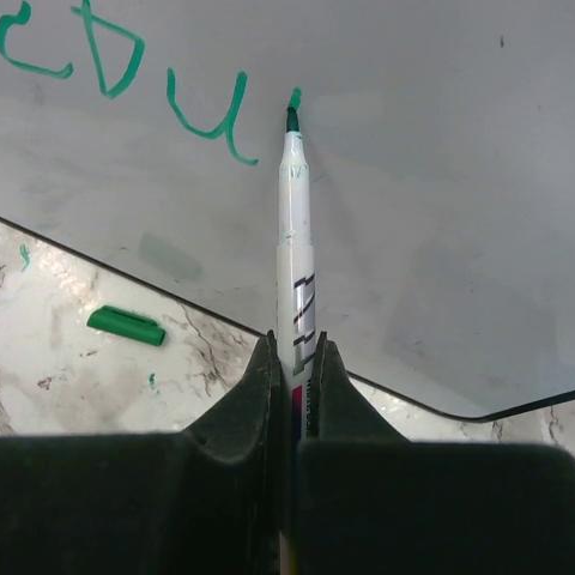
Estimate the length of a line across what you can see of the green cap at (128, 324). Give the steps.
True span ≈ 4.2 cm
Endpoints: (92, 314), (164, 335)
Apparent span = √((164 − 92)² + (335 − 314)²) = 75 px
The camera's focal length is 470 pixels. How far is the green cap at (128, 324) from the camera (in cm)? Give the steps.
Depth = focal length × true span / apparent span = 470 × 4.2 / 75 = 26.3 cm
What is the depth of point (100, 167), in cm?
18.6
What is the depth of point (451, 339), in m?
0.203
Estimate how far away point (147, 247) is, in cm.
23.5
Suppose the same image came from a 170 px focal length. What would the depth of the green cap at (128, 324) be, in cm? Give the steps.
Depth = focal length × true span / apparent span = 170 × 4.2 / 75 = 9.5 cm
